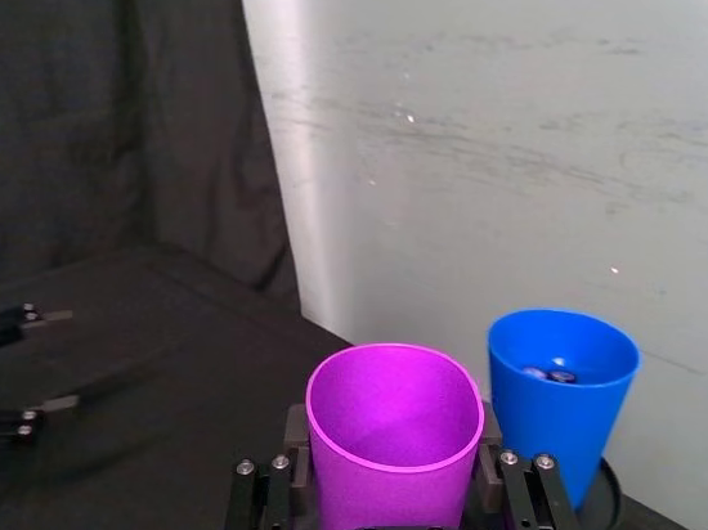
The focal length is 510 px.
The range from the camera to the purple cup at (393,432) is 6.9 inches.
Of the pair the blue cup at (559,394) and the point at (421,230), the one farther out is the point at (421,230).
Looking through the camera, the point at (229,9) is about 29.7 inches away.
